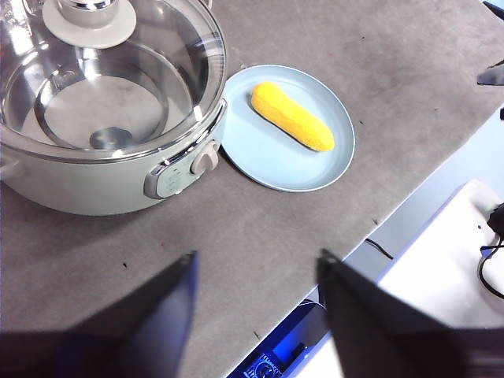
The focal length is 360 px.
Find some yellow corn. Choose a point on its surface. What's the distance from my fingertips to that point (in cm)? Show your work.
Where the fingertips would meet: at (257, 261), depth ≈ 13.3 cm
Yellow corn: at (291, 116), depth ≈ 48.1 cm
Forward = object depth - fingertip depth = 48.1 - 13.3 = 34.8 cm
Right of the fingertips ≈ 4.6 cm
Down from the fingertips ≈ -12.6 cm
Distance = sqrt(forward^2 + right^2 + down^2) = sqrt(34.8^2 + 4.6^2 + (-12.6)^2) = 37.3 cm
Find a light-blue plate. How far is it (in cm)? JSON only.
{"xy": [324, 165], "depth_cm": 49.5}
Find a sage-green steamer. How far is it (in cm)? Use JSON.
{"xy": [95, 185], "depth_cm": 31.5}
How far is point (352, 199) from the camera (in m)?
0.489
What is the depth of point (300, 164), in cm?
48.6
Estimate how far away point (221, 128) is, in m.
0.377
